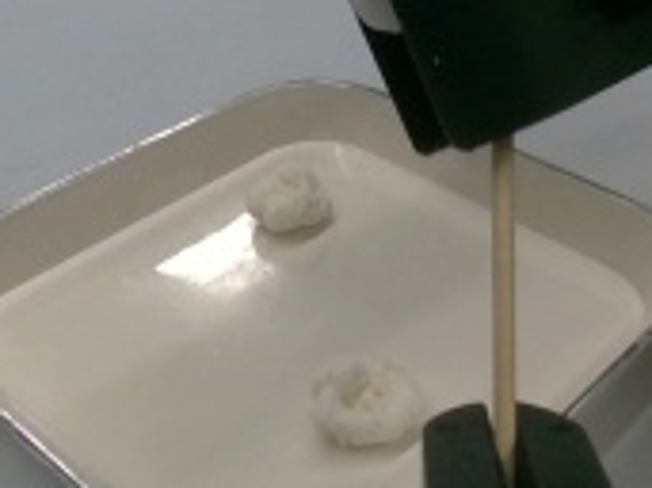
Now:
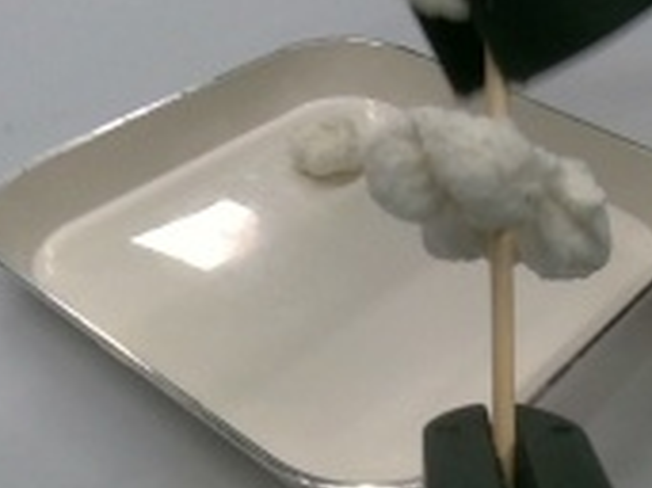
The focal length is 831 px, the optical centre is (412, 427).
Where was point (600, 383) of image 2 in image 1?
hidden
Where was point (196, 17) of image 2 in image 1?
[164, 58]
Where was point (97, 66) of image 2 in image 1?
[56, 114]
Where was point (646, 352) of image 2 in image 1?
[625, 427]
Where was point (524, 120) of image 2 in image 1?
[498, 166]
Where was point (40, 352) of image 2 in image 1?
out of view
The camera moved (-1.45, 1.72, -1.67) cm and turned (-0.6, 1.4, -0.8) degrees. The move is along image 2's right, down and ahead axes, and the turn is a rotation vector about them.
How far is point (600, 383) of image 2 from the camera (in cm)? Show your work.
In image 1: hidden, so can't triangulate
Depth by eye ≈ 19.9 cm
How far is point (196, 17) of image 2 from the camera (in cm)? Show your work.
In image 1: (164, 58)
Lens distortion: small
With the camera's turn undone = (164, 58) rotated by (0.6, -1.4, 0.8) degrees = (146, 41)
Shift in x = 146 - 196 = -50 px
Pixels from centre = 146 - 412 = -266 px
Depth = (focal length · move right - pixels from centre · move ahead) / shift = (831 · (-1.45) - (-266) · (-1.67)) / (-50) = (-1204.95 - 444.22) / (-50) = -1649.17 / (-50) = 33.0 cm
